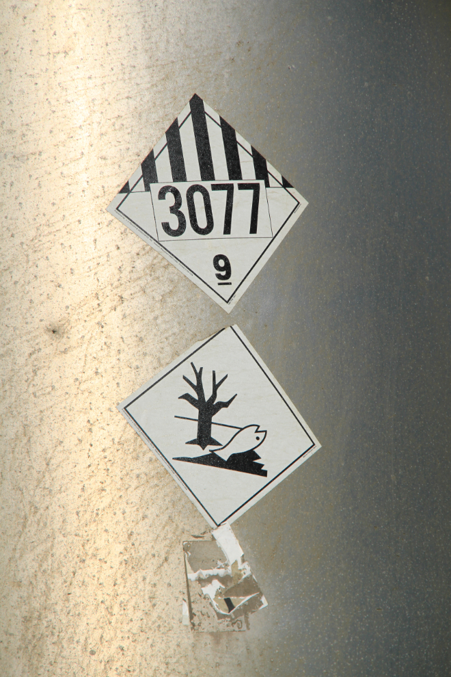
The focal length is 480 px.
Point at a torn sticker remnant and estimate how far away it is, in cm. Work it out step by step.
Pixel: (220, 583)
Edges: (212, 531), (228, 631)
Size in the image = √((228 − 212)² + (631 − 531)²) = 101 px
Actual size ≈ 16.6 cm
Distance from the camera = focal length × actual size ÷ size in the image = 480 × 16.6 ÷ 101 = 78.9 cm
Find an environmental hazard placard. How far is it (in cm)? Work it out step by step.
Pixel: (208, 203)
Edges: (167, 129), (253, 277)
Size in the image = √((253 − 167)² + (277 − 129)²) = 171 px
Actual size ≈ 28.7 cm
Distance from the camera = focal length × actual size ÷ size in the image = 480 × 28.7 ÷ 171 = 80.6 cm
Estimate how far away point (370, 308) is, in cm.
85.6
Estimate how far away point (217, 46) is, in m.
0.806
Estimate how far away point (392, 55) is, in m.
0.860
